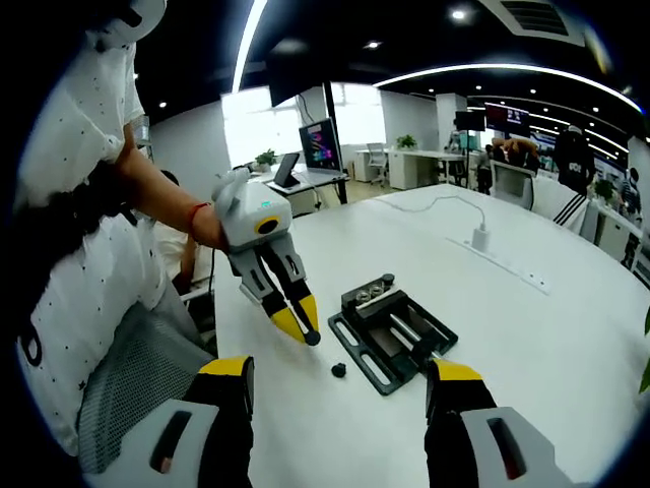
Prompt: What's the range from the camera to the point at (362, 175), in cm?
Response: 437.6 cm

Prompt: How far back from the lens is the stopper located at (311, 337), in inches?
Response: 8.9 in

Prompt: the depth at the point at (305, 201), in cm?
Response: 276.3 cm

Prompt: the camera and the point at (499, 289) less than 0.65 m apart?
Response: yes

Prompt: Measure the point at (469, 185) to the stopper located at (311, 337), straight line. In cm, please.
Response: 455.2 cm

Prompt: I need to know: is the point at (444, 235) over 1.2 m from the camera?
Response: no

